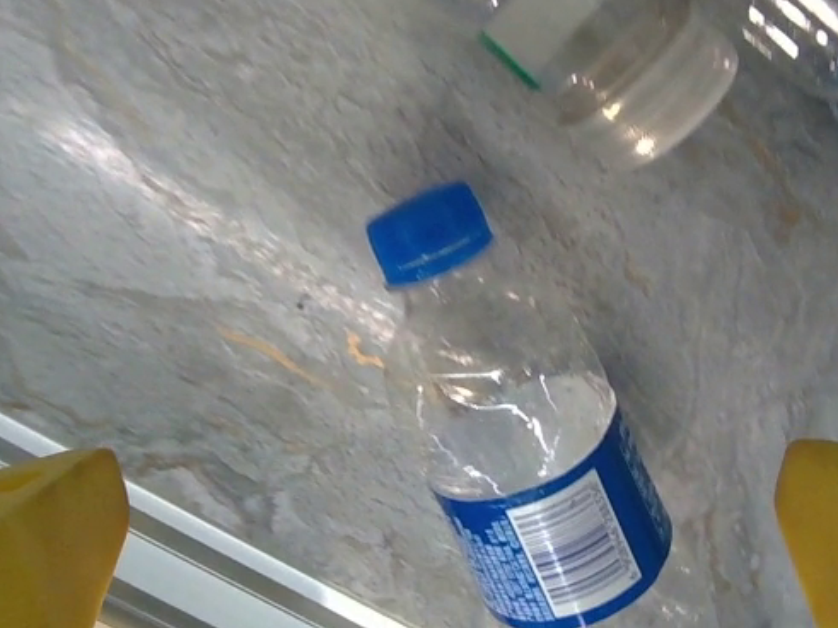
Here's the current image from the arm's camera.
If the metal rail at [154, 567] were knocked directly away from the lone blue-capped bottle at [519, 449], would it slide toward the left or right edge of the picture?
left
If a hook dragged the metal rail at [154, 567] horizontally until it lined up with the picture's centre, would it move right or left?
right
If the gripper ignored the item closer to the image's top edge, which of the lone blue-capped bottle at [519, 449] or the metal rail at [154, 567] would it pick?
the metal rail
